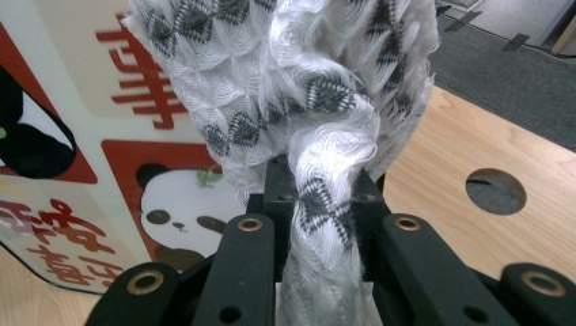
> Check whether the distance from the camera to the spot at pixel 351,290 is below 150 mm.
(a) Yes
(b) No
a
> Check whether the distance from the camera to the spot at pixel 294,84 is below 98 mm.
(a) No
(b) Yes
b
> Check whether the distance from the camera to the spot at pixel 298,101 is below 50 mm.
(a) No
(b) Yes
a
